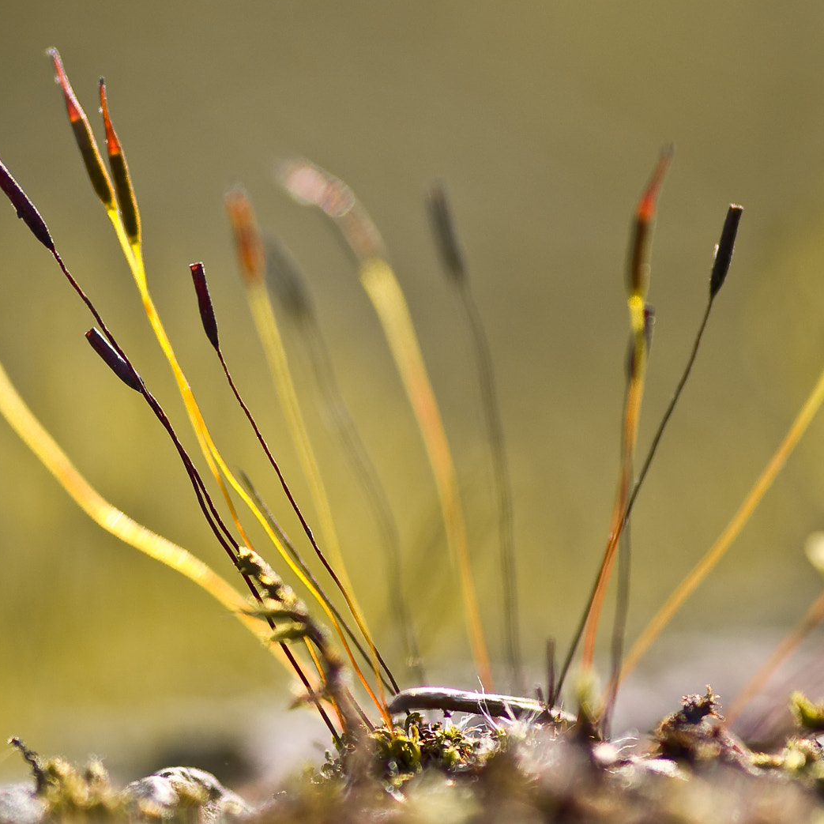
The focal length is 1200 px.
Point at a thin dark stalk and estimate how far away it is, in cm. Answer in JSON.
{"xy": [492, 431], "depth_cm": 3.0}
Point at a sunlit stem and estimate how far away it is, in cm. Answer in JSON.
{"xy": [212, 449], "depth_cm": 2.6}
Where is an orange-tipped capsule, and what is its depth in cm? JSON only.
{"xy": [120, 172], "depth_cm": 2.6}
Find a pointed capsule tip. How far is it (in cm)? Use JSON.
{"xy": [645, 226], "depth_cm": 2.5}
